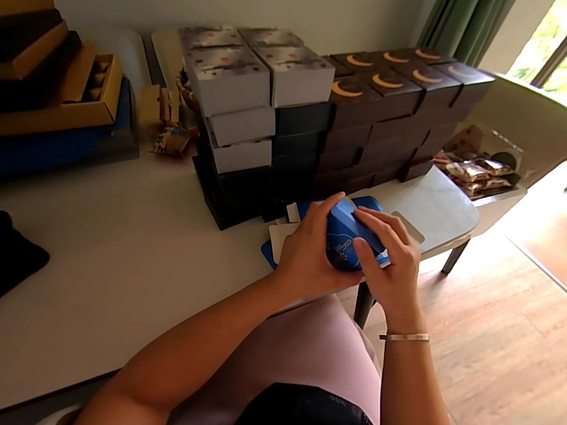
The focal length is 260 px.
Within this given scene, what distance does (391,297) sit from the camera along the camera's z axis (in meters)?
0.323

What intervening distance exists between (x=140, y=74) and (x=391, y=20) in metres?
1.297

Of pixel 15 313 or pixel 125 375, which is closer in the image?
pixel 125 375

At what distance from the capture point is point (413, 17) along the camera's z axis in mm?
1357

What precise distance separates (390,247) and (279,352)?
1.193 feet

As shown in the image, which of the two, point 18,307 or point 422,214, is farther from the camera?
point 422,214

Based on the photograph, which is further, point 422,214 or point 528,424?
point 528,424

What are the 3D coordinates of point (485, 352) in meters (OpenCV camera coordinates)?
(0.817, 0.564, 1.051)

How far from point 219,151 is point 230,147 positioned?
0.71 inches

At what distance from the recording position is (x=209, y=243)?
27.47 inches

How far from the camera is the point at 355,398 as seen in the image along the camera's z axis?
0.501 m

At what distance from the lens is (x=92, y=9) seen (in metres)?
0.728

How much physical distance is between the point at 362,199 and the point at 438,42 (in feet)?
3.536

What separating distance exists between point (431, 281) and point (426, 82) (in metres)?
1.065

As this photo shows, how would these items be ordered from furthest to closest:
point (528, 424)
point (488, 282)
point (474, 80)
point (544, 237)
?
point (544, 237)
point (488, 282)
point (528, 424)
point (474, 80)

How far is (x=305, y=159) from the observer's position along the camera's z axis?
0.455 meters

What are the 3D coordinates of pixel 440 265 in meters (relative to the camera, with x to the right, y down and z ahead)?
(0.769, 0.261, 1.278)

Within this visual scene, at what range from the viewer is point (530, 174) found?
760 millimetres

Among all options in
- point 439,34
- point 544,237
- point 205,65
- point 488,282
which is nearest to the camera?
point 205,65

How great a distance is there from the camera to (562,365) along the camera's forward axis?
1032 mm

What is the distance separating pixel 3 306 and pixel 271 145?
470mm

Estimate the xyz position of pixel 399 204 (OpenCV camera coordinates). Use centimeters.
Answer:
(25.0, -1.6, 56.4)

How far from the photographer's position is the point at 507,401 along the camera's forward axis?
0.949m
